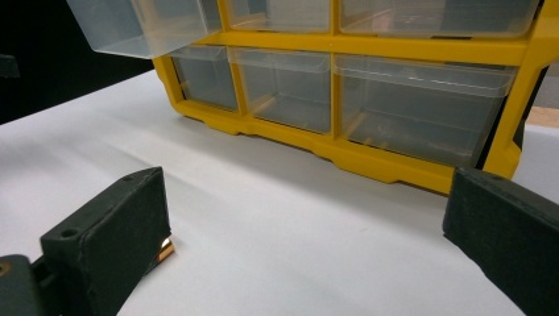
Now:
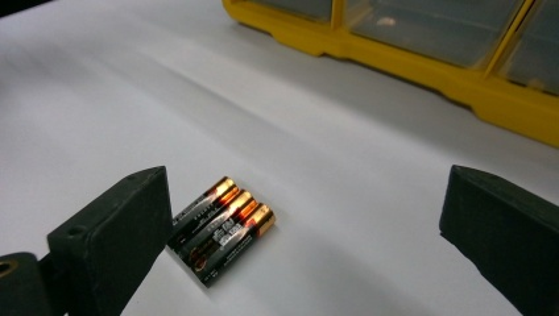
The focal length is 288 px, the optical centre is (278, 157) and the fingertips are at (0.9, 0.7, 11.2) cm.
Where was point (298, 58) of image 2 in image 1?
[222, 137]
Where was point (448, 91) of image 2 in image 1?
[315, 150]
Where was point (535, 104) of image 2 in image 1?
[365, 155]
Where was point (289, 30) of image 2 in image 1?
[215, 118]
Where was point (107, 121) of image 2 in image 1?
[66, 194]
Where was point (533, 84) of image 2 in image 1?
[367, 142]
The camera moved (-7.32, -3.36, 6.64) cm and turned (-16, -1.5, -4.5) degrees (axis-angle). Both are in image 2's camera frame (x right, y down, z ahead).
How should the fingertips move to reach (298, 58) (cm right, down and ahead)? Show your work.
Same point in image 1: (222, 137)
Lens distortion: small
Corrected for the turn = (222, 137) rotated by (16, 1.5, 4.5) degrees = (232, 48)
Disparity in x = 232 − 298 = -66 px
Pixels from centre = 232 − 278 = -46 px
Depth = (focal length × move right − pixels from centre × move ahead) / disparity = (288 × (-7.32) − (-46) × 6.64) / (-66) = (-2108.16 − (-305.44)) / (-66) = -1802.72 / (-66) = 27.3 cm
Right of the camera = (x − centre x) × depth / focal length = (298 − 278) × 27.3 / 288 = 1.9 cm
Down from the camera = (y − centre y) × depth / focal length = (58 − 157) × 27.3 / 288 = -9.4 cm
From the fingertips = (right, down, depth) − fingertips = (1.9, -9.4, 27.3) − (0.9, 0.7, 11.2) = (1.0, -10.1, 16.1) cm
If I closed now, would that point be between the fingertips? no
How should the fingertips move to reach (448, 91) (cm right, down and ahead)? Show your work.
Same point in image 1: (315, 150)
Lens distortion: small
Corrected for the turn = (315, 150) rotated by (16, 1.5, 4.5) degrees = (328, 70)
Disparity in x = 328 − 448 = -120 px
Pixels from centre = 328 − 278 = 50 px
Depth = (focal length × move right − pixels from centre × move ahead) / disparity = (288 × (-7.32) − 50 × 6.64) / (-120) = (-2108.16 − 332) / (-120) = -2440.16 / (-120) = 20.3 cm
Right of the camera = (x − centre x) × depth / focal length = (448 − 278) × 20.3 / 288 = 12.0 cm
Down from the camera = (y − centre y) × depth / focal length = (91 − 157) × 20.3 / 288 = -4.7 cm
From the fingertips = (right, down, depth) − fingertips = (12.0, -4.7, 20.3) − (0.9, 0.7, 11.2) = (11.1, -5.4, 9.1) cm
If I closed now, would that point be between the fingertips? no
